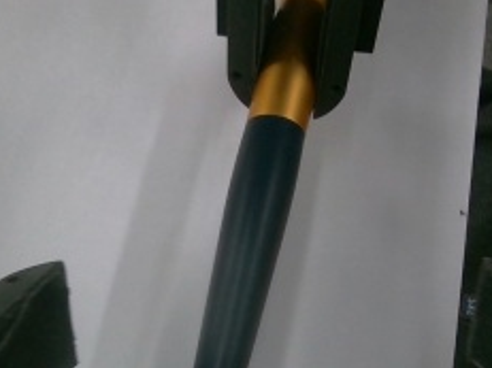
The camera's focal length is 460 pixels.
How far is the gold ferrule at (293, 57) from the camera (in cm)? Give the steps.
Physical size ~ 1.4 cm
Edges: (267, 51), (314, 62)
Apparent size = sqrt((314 - 267)**2 + (62 - 51)**2) = 48 px
Distance from the camera = focal length * physical size / apparent size = 460 * 1.4 / 48 = 13.4 cm
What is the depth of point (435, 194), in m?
0.19
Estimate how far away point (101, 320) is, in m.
0.16
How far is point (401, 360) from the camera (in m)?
0.17
